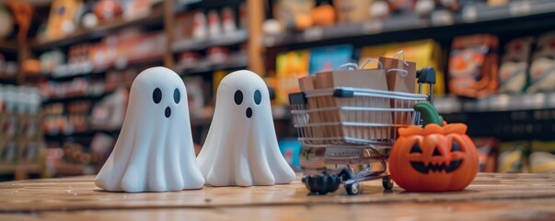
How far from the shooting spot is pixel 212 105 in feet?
12.2

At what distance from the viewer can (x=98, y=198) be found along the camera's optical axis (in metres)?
0.86

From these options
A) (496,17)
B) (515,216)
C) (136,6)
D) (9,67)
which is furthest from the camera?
(9,67)

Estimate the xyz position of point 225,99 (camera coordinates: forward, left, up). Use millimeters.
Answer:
(1106, 100, 20)

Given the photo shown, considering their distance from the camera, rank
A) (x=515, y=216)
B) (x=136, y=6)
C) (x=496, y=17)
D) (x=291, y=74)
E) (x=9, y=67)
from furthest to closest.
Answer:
1. (x=9, y=67)
2. (x=136, y=6)
3. (x=291, y=74)
4. (x=496, y=17)
5. (x=515, y=216)

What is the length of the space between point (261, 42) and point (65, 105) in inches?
110

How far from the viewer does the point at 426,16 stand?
257cm

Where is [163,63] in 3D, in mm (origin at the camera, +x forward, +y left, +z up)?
(4090, 807, 329)

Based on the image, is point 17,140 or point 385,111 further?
point 17,140

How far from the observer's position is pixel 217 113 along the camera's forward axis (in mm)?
1124

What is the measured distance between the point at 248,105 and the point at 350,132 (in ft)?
0.77

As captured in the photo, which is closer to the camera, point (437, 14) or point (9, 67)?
point (437, 14)

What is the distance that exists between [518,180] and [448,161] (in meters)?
0.36

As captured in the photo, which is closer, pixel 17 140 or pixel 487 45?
pixel 487 45

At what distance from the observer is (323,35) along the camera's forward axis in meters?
2.92

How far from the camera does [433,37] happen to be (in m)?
2.91

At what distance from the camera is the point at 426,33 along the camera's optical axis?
2.93 m

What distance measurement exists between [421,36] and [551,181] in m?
1.94

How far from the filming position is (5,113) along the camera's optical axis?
10.0 ft

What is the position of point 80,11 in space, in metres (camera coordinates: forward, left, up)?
(4.95, 1.69, 0.85)

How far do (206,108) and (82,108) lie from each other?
180 cm

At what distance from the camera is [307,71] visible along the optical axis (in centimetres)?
307

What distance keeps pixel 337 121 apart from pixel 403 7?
1.87m
